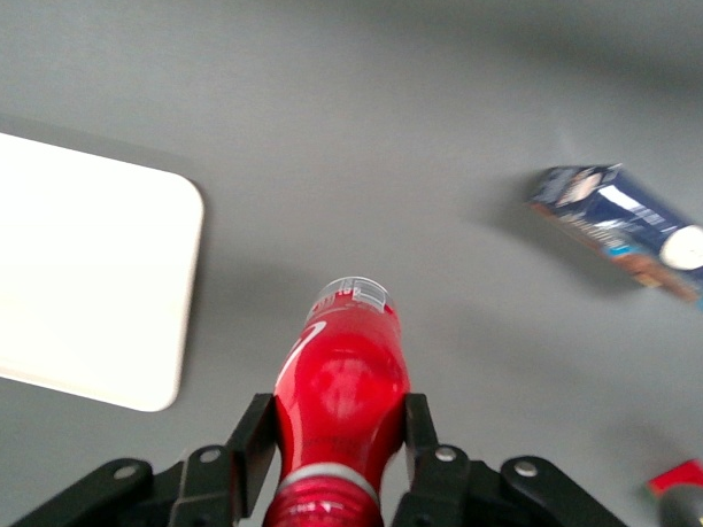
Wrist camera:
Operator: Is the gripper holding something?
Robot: Yes, the gripper is holding a bottle.
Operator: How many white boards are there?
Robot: Just one
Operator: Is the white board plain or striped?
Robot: Plain
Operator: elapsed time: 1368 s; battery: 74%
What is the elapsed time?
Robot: The elapsed time is 1368 s.
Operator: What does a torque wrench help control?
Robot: How tightly a bolt is turned
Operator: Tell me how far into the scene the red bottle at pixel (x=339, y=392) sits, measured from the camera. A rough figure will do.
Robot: ~14 centimetres
